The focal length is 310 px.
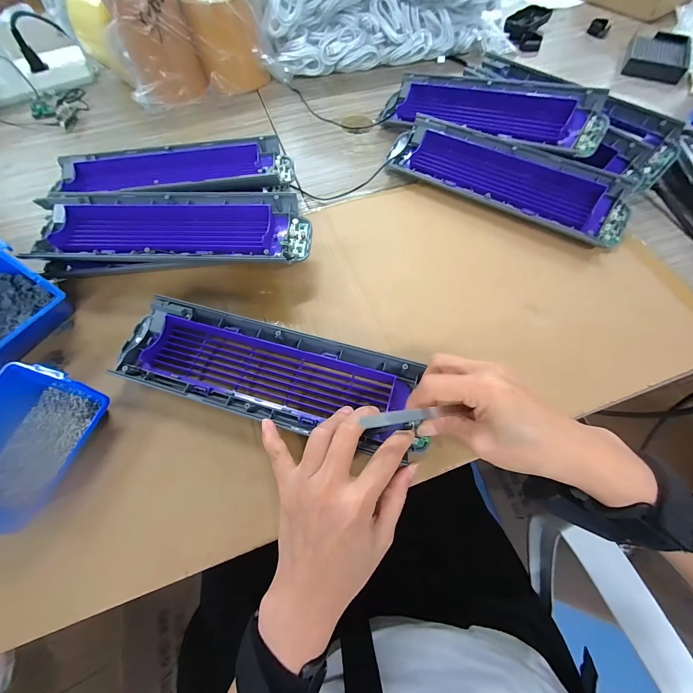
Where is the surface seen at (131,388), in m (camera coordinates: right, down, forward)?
(-0.203, 0.040, 0.295)

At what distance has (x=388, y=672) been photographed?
280mm

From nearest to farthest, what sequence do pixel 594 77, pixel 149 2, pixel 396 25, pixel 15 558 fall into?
pixel 15 558
pixel 149 2
pixel 396 25
pixel 594 77

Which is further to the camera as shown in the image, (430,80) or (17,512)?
(430,80)

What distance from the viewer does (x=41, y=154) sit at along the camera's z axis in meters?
0.480

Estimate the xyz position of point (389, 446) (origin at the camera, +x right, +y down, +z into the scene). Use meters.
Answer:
(0.031, 0.072, 0.225)

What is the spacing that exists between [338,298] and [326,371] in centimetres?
8.9

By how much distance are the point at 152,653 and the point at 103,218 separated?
0.748m

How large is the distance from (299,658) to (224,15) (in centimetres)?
74.0

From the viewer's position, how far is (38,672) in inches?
15.59

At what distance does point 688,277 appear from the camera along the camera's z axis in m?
0.355

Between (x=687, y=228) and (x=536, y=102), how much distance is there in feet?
0.803

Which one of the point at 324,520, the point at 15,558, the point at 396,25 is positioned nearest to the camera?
the point at 324,520

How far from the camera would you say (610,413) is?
42.3 centimetres

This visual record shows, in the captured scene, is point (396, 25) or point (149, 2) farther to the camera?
point (396, 25)

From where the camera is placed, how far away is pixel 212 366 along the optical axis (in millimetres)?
301

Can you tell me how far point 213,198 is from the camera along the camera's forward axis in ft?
1.092

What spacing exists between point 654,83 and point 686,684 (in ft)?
2.867

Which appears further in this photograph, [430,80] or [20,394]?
[430,80]

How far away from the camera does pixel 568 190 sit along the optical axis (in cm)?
36.8

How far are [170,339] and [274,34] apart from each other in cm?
54.3

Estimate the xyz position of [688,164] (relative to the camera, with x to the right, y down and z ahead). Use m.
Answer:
(0.435, -0.232, 0.397)

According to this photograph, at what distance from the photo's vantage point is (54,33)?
53.2 centimetres
